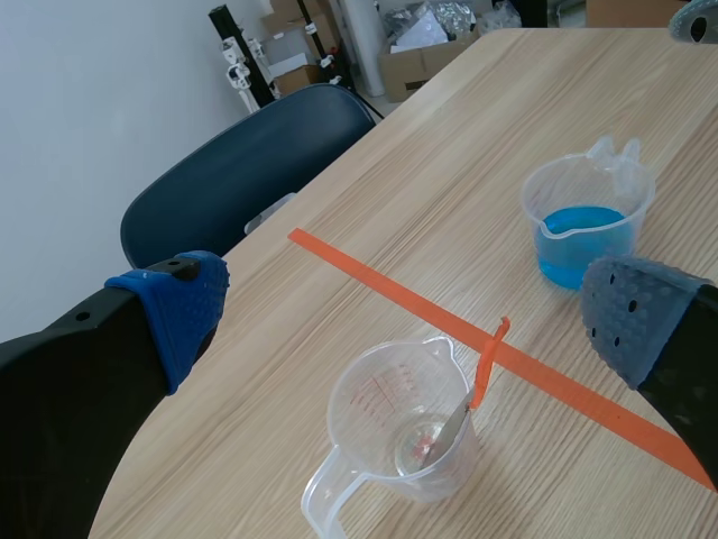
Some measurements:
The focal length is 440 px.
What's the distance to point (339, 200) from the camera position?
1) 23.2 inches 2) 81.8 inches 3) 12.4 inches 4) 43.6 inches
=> 1
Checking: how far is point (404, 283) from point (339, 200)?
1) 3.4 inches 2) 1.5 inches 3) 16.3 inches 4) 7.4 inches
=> 4
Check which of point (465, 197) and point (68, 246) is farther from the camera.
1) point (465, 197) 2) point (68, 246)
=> 2
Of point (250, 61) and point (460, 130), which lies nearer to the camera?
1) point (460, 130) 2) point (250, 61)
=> 1
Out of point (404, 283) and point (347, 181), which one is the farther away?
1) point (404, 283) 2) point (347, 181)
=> 2
